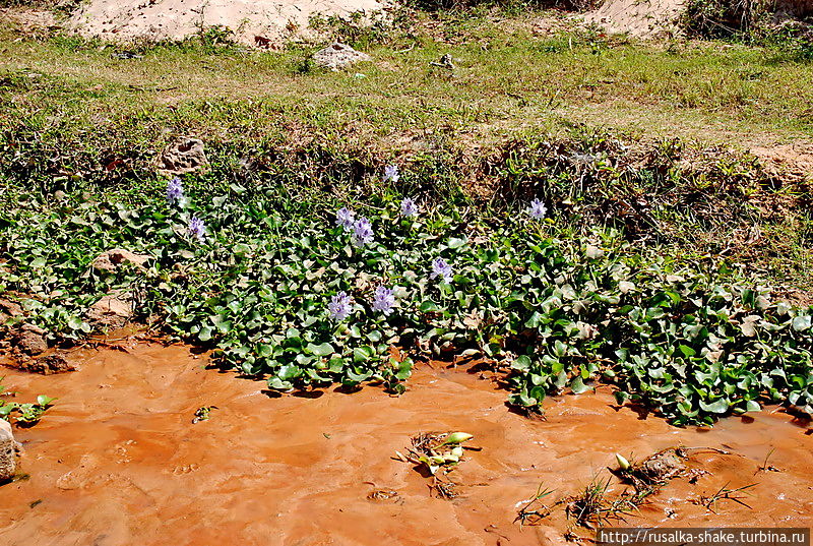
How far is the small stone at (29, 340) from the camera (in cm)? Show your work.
Opposite edges: (15, 340), (47, 340)
Actual span ~ 17.7 cm
Span in pixels = 47 - 15 = 32 px
Focal length ~ 670 px
Depth = focal length * actual span / span in pixels = 670 * 17.7 / 32 = 370.6 cm
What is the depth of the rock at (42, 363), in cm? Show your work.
Opposite edges: (18, 368), (76, 365)
Actual span ~ 31.4 cm
Span in pixels = sqrt((76 - 18)**2 + (368 - 365)**2) = 58 px
Depth = focal length * actual span / span in pixels = 670 * 31.4 / 58 = 362.7 cm
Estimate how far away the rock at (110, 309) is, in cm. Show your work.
Opposite edges: (87, 312), (133, 312)
Actual span ~ 28.4 cm
Span in pixels = 133 - 87 = 46 px
Depth = focal length * actual span / span in pixels = 670 * 28.4 / 46 = 413.7 cm
